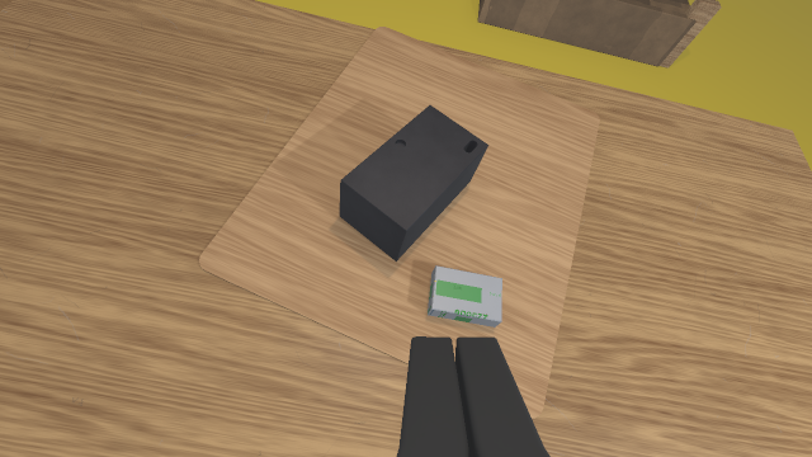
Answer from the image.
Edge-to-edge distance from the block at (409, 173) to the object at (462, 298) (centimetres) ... 3.2
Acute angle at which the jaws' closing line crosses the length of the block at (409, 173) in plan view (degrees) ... 52
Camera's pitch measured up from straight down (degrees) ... 31
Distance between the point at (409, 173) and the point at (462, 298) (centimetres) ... 11.8
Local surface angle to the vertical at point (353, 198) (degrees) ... 1
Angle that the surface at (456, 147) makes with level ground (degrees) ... 0
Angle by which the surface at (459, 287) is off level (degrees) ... 0
